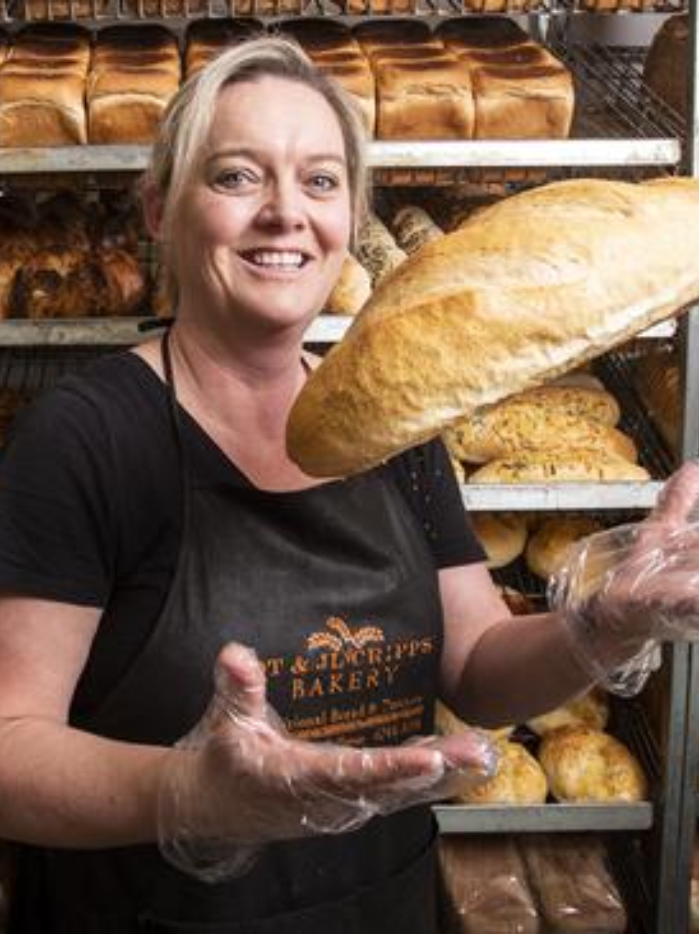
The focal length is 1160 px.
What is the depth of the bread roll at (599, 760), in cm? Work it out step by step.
Opposite edges: (541, 765), (641, 765)
Real size: about 21.2 cm
Size in pixels = 641 - 541 = 100 px
Depth = focal length * real size / size in pixels = 1160 * 21.2 / 100 = 245.9 cm
